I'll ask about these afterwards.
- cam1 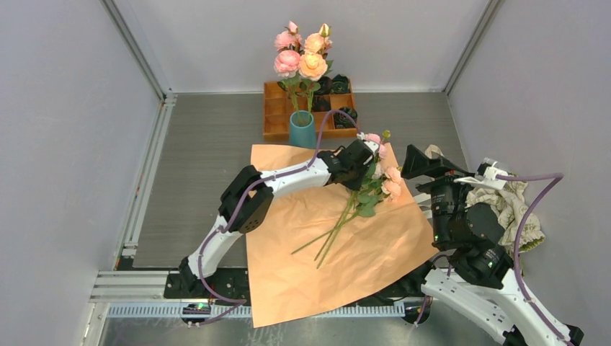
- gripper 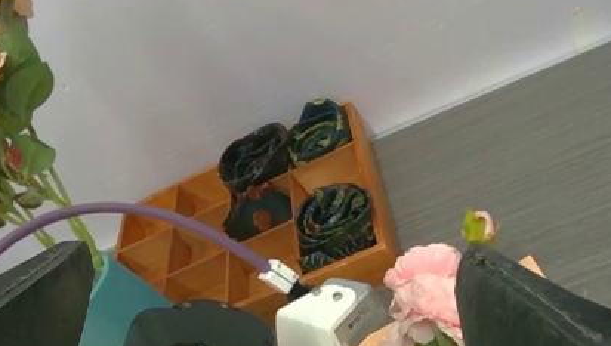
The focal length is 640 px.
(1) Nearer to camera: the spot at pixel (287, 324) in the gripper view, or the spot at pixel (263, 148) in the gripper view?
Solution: the spot at pixel (287, 324) in the gripper view
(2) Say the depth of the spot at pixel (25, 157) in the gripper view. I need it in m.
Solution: 0.450 meters
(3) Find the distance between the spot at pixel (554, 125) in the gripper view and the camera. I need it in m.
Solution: 0.670 meters
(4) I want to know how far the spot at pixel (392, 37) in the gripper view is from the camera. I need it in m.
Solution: 0.742 meters
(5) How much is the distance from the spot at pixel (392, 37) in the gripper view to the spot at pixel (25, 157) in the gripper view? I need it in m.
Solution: 0.443 meters
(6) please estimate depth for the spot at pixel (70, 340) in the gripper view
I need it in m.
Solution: 0.134 meters
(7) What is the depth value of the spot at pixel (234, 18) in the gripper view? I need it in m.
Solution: 0.722 meters
